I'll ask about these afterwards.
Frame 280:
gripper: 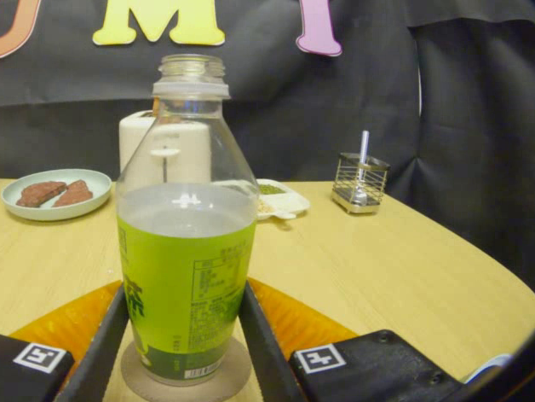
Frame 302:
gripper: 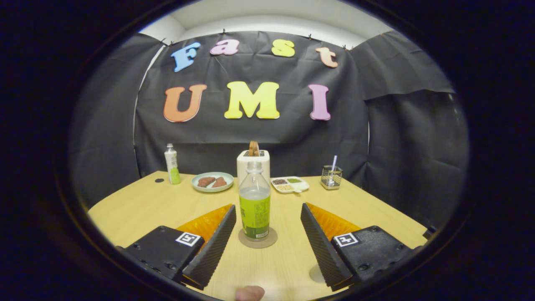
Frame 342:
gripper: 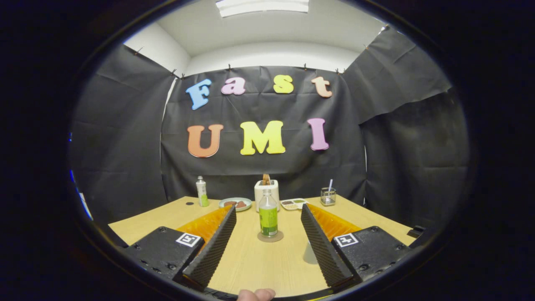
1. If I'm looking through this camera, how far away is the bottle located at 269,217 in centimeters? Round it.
38
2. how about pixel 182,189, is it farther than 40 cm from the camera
Yes
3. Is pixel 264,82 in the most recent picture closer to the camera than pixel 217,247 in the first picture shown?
No
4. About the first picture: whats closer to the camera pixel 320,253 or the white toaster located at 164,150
white toaster located at 164,150
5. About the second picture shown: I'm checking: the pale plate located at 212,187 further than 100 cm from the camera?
No
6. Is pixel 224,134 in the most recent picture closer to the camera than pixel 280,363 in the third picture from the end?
No
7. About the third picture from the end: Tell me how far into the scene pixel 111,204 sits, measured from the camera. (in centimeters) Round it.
38
